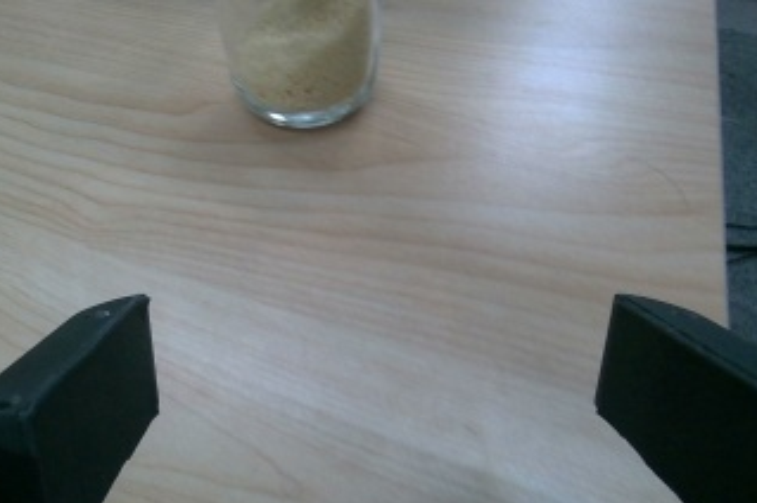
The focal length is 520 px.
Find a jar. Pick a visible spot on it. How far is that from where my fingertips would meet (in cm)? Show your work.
Where the fingertips would meet: at (374, 314), depth ≈ 11.2 cm
Jar: at (302, 43), depth ≈ 17.5 cm
Forward = object depth - fingertip depth = 17.5 - 11.2 = 6.3 cm
Right of the fingertips ≈ -1.9 cm
Down from the fingertips ≈ -8.8 cm
Total distance = √(forward² + right² + down²) = √(6.3² + (-1.9)² + (-8.8)²) = 11.0 cm
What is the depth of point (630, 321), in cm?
8.6
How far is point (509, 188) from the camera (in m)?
0.188
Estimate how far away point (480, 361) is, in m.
0.151
